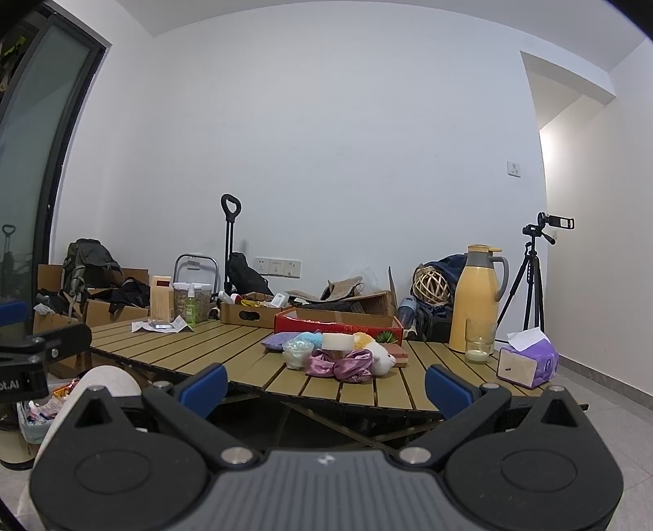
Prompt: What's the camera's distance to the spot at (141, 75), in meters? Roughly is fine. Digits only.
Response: 1.61

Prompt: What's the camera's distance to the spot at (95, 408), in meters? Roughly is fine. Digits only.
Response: 0.07

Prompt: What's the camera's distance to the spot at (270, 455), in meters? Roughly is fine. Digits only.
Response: 0.06

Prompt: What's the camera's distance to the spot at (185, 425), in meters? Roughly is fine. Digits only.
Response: 0.07

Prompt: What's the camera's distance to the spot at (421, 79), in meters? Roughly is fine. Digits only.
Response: 1.42

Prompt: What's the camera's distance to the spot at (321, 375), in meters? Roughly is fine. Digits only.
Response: 0.54

